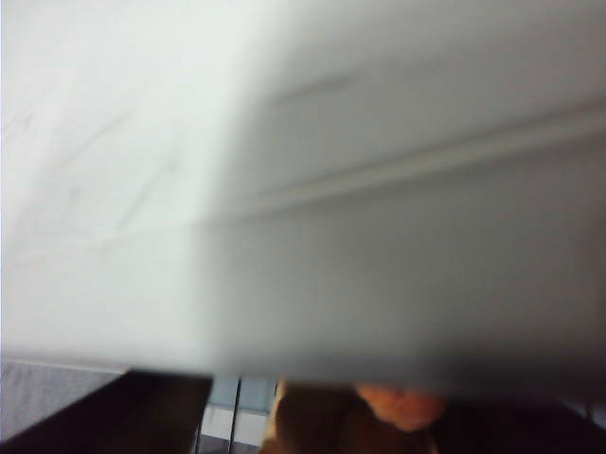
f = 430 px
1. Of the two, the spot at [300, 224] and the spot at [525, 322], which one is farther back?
spot at [300, 224]
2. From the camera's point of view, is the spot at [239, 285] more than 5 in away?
yes
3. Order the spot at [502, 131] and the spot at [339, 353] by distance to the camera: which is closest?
spot at [502, 131]
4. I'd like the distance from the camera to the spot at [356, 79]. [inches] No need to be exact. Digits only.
6
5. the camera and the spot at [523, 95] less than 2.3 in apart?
no
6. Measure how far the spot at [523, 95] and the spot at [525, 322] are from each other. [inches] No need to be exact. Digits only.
3
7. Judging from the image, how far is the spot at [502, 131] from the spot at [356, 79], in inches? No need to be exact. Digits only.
2
